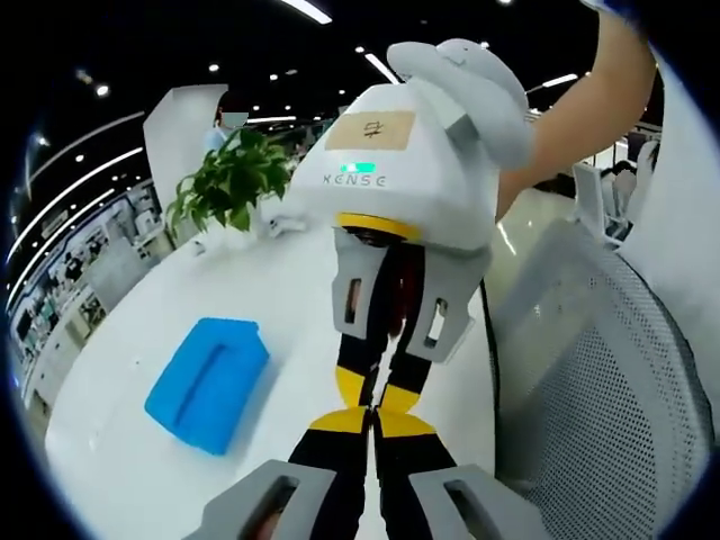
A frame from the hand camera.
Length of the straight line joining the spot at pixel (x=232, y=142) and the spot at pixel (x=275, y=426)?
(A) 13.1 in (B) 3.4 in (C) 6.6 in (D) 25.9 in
D
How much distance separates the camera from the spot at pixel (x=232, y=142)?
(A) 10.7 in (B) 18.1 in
B
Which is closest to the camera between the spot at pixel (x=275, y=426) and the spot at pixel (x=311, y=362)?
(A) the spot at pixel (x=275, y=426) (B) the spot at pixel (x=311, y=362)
A
